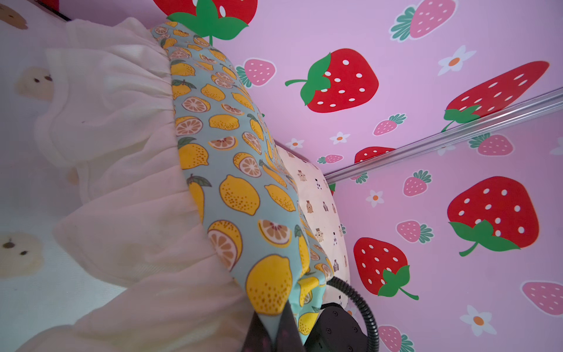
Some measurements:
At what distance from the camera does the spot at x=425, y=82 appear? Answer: 454 millimeters
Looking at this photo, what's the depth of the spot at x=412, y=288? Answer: 586 millimeters
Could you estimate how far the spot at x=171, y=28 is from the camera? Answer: 274 millimeters
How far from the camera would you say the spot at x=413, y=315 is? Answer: 568 millimeters
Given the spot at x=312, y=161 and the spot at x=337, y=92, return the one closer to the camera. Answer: the spot at x=337, y=92
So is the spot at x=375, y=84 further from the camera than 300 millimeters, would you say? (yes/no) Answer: yes
